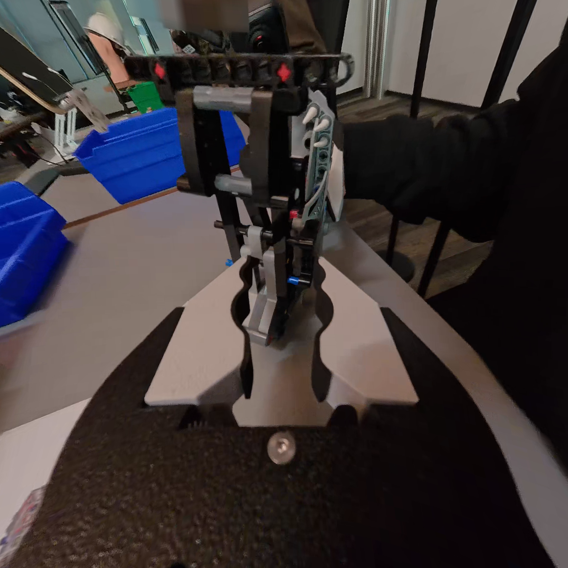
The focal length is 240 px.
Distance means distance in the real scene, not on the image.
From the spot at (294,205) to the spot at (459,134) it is 11.1 inches.
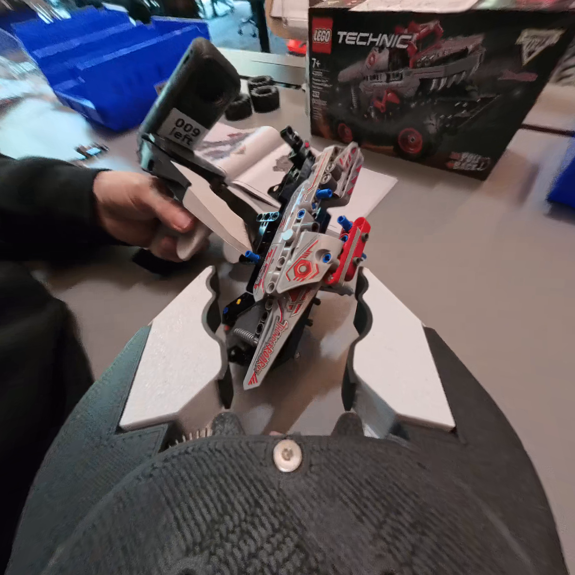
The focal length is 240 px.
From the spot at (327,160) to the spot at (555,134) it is 16.5 inches.
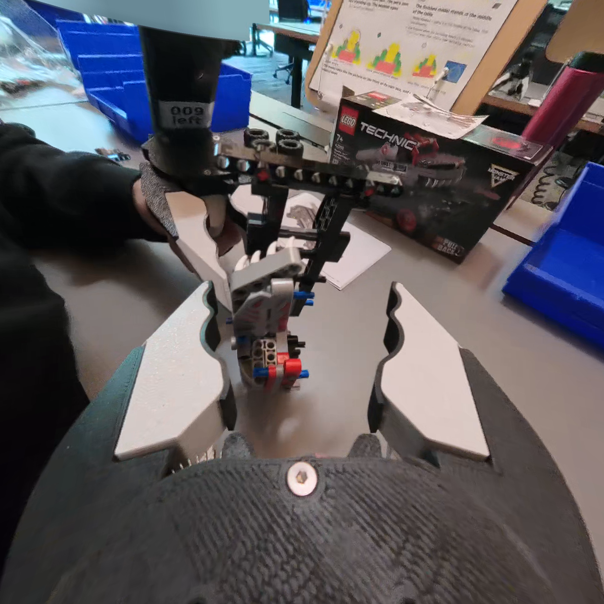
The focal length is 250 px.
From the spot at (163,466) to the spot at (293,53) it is 104.7 inches.
